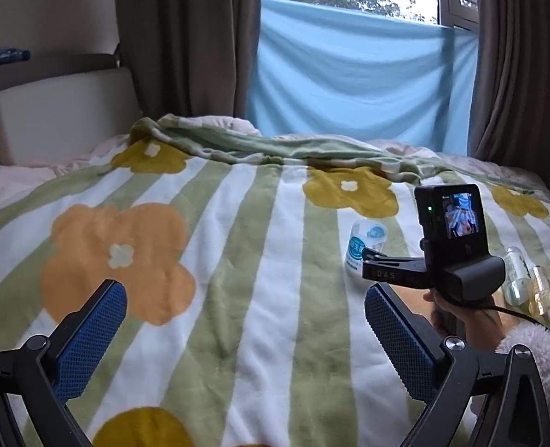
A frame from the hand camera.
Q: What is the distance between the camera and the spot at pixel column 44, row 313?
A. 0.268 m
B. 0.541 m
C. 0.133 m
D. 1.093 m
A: A
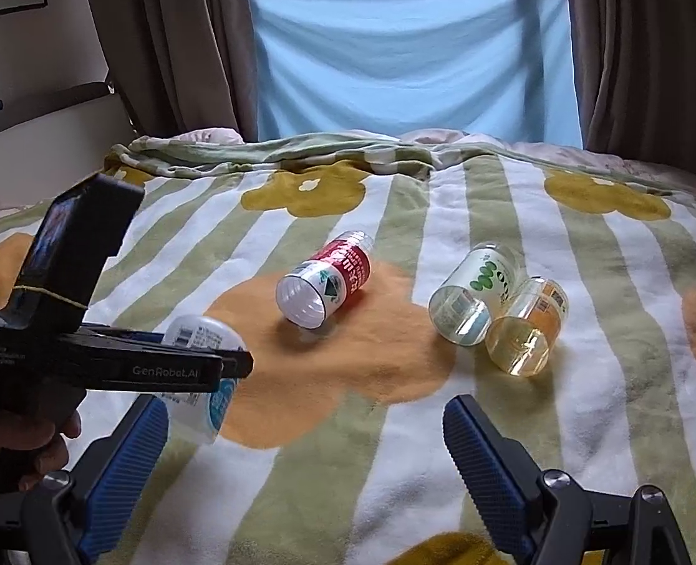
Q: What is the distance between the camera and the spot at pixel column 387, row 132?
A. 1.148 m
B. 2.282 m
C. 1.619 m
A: A
